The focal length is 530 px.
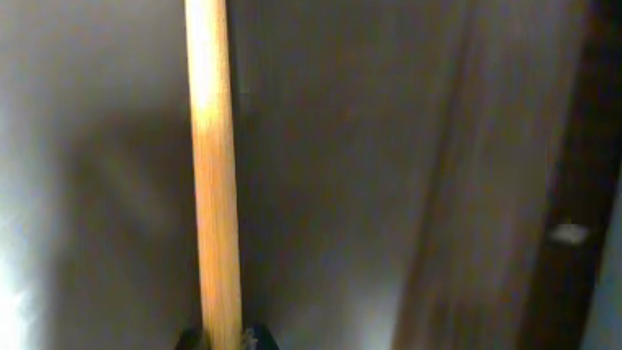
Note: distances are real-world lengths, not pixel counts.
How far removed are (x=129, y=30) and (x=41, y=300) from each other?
0.161 ft

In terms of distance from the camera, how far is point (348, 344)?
99 mm

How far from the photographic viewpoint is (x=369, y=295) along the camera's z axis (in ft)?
0.33

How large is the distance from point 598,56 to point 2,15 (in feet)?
0.34

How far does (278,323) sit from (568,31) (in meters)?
0.07

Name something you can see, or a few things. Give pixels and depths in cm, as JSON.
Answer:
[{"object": "wooden chopstick", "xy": [209, 97], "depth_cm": 8.7}]

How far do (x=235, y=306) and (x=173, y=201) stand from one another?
0.02 meters

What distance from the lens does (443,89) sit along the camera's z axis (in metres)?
0.10

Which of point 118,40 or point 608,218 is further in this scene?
point 608,218

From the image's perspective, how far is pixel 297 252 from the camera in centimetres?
9.6

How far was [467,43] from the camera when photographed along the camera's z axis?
3.82 inches

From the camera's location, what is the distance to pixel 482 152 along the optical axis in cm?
9.9

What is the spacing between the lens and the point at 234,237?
3.59 inches

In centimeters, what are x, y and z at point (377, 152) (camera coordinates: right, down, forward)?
(1.1, -0.4, 9.7)

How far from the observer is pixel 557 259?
104 mm

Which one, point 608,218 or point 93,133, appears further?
point 608,218

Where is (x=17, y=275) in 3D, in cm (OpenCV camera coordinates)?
(-5.1, 1.7, 8.5)
